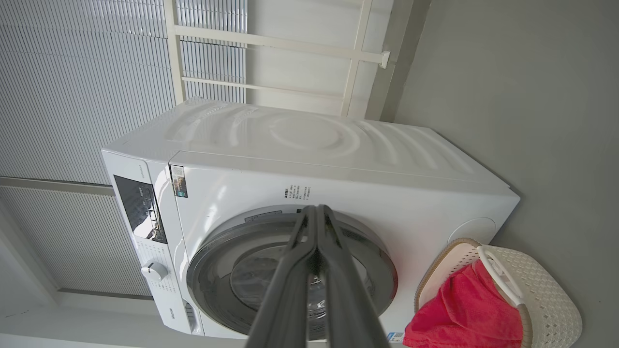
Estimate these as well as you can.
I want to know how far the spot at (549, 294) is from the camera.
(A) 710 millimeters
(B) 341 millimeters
B
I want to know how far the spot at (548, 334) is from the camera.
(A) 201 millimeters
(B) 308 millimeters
B
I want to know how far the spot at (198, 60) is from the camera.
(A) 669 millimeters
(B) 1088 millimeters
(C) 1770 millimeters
B
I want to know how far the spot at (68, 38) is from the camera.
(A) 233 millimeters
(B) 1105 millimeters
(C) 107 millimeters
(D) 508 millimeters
B
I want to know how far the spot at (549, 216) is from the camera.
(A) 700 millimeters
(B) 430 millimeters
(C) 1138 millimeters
B
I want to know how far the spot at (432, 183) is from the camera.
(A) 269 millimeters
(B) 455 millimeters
B
